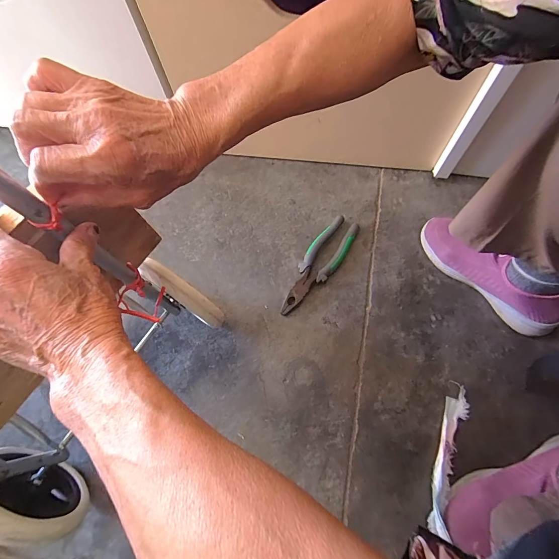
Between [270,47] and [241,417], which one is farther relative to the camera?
[241,417]

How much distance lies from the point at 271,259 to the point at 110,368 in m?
0.411

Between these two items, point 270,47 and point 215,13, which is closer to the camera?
point 270,47

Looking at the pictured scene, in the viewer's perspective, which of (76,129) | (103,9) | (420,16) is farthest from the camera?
(103,9)

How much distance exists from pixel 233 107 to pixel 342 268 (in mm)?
366

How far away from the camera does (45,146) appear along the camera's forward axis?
0.187 m

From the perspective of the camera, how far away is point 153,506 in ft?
0.412

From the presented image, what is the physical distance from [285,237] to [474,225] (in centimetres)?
30.4

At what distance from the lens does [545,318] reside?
45.4 cm

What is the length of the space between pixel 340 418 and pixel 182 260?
38.1cm

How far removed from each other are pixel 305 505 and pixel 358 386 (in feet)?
1.232

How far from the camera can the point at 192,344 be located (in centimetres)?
51.3

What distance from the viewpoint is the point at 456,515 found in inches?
15.41

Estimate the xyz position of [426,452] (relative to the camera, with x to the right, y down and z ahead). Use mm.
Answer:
(212, 251, 444)

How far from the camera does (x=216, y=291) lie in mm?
542

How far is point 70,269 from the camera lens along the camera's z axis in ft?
0.665

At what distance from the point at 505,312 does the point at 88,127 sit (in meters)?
0.579

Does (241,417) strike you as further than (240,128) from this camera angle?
Yes

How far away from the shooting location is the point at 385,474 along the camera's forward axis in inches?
17.18

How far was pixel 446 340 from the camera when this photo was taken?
0.496 meters

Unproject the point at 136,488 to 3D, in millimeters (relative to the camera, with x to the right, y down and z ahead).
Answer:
(-62, 90, 132)

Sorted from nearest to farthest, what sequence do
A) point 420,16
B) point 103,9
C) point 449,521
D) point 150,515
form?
point 150,515 < point 420,16 < point 449,521 < point 103,9

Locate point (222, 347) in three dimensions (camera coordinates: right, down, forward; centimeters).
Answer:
(-9.4, 11.2, 50.7)
